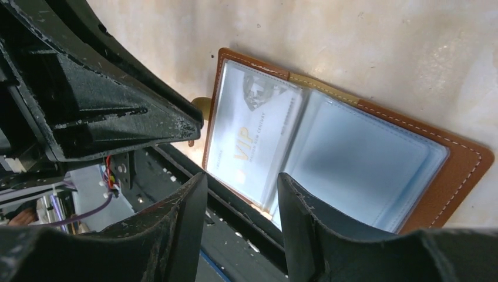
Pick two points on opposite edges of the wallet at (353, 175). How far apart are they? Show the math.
True size: about 15.1 cm
Endpoints: (209, 118), (451, 214)
Size in pixels = sqrt((451 - 209)^2 + (214 - 118)^2) = 260 px
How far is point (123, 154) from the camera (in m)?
0.361
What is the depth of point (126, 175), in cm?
37.2
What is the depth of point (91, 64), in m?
0.125
